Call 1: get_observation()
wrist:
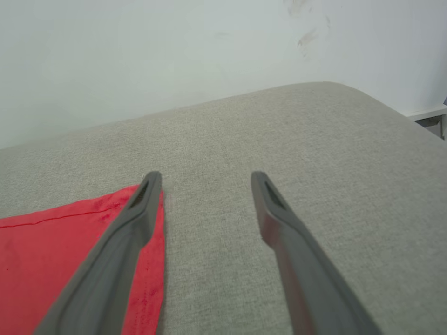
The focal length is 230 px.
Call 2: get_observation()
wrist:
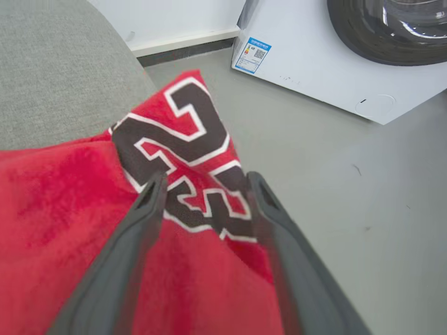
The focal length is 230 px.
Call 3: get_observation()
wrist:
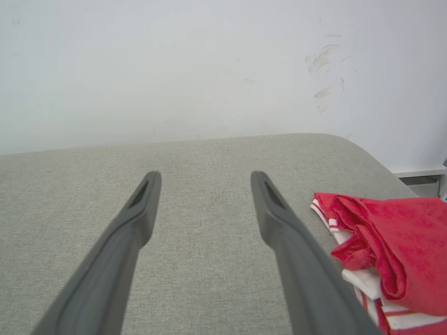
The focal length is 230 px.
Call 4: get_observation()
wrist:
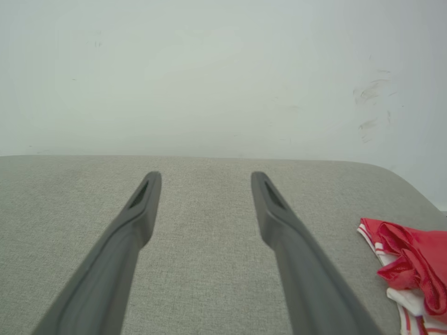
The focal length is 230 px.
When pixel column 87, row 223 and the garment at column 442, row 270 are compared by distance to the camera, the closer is the garment at column 442, row 270.
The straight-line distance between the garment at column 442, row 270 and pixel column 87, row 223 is 17.4 inches.
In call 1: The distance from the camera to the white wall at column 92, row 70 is 19.2 inches.
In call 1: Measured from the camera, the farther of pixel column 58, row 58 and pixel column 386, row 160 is pixel column 58, row 58.
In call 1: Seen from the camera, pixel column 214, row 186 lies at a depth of 9.0 inches.
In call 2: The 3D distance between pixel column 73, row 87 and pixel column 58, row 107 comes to 0.8 inches.
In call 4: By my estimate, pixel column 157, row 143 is 28.7 inches from the camera.
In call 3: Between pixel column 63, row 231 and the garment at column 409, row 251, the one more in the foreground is the garment at column 409, row 251.
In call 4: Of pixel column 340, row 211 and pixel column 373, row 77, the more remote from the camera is pixel column 373, row 77.
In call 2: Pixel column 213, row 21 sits 26.3 inches from the camera.
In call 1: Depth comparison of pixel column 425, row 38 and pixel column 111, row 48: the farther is pixel column 425, row 38.
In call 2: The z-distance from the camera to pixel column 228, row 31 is 28.9 inches.
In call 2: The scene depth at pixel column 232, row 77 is 28.0 inches.
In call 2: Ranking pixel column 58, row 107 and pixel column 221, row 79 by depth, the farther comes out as pixel column 221, row 79.
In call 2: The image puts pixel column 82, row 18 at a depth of 7.9 inches.
